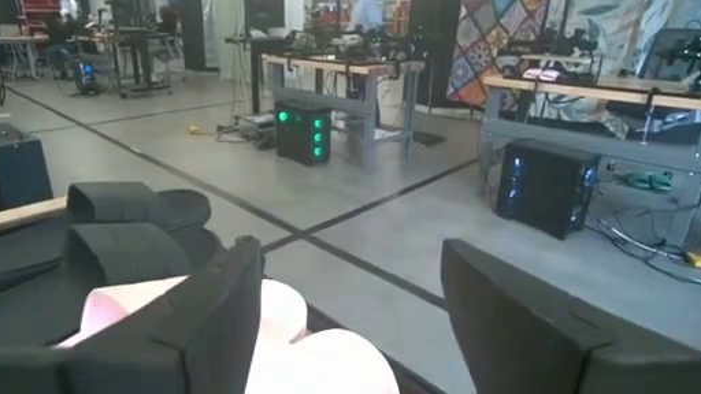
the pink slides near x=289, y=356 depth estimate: 26 cm.
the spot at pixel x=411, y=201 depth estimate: 313 cm.
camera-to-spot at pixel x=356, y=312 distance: 199 cm.
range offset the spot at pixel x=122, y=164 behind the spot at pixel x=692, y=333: 145 cm.
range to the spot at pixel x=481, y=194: 330 cm.
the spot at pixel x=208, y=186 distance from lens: 317 cm.
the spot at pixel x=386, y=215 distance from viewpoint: 291 cm.
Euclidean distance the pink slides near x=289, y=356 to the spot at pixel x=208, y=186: 309 cm.
